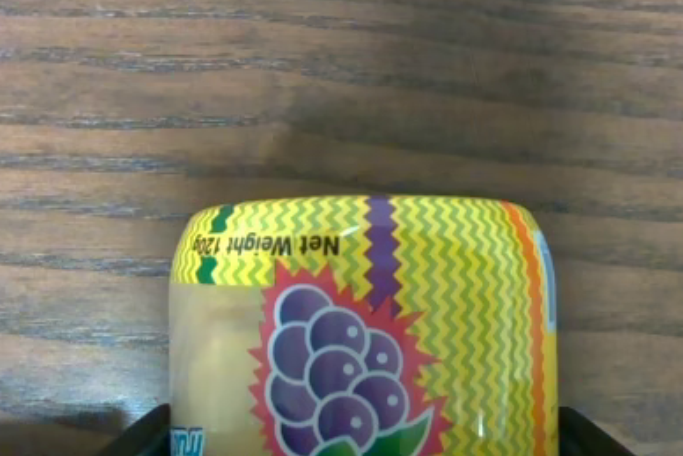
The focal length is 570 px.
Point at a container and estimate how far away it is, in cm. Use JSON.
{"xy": [363, 305], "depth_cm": 6.6}
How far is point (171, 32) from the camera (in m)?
0.120
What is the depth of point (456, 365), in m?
0.066
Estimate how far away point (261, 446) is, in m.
0.065
